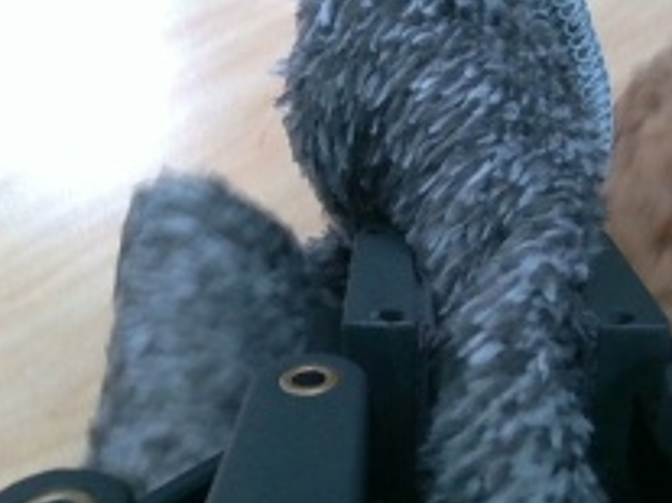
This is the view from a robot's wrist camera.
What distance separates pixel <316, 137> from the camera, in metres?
0.110 metres
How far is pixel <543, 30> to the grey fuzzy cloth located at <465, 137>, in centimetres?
2.3 centimetres
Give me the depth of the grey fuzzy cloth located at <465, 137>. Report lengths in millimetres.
95 millimetres
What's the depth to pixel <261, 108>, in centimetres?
31.2 centimetres
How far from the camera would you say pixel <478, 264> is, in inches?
3.5 inches
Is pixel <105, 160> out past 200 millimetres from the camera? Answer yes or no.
yes
